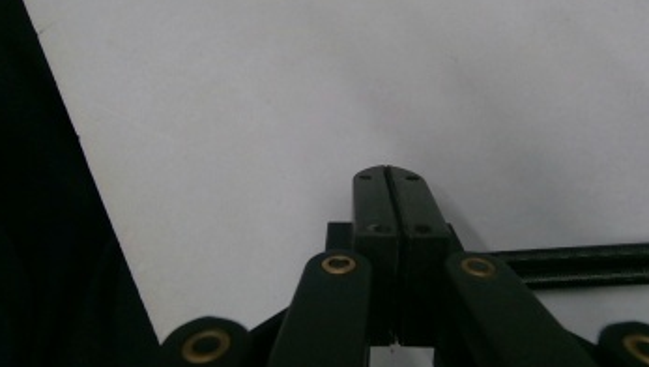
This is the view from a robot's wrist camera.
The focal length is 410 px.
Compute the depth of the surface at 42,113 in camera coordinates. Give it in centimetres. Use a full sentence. The distance between the lens and the surface at 42,113 is 23.9cm.
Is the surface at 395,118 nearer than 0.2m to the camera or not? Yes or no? yes
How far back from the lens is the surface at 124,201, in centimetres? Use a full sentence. In camera coordinates, the surface at 124,201 has a depth of 12.8cm.
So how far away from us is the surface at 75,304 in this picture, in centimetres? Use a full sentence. The surface at 75,304 appears at a camera distance of 22.1cm.
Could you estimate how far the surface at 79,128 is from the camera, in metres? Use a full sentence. In camera coordinates, the surface at 79,128 has a depth of 0.139m.
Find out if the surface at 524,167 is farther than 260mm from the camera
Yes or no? no
